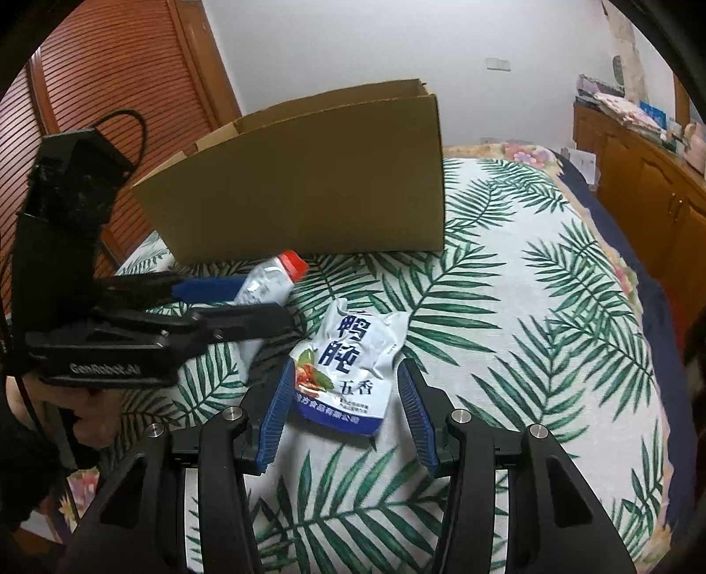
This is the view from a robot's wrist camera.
Point (289, 130) sits deeper in the scene than point (481, 415), by 3.5 centimeters.
Point (223, 111) sits deeper in the scene than point (154, 294), by 141.1 centimeters.
The camera is separated from point (136, 414) by 15.8 centimeters.
The depth of point (397, 298) is 18.8 centimeters.
Point (426, 236) is at a depth of 20.3 centimeters.
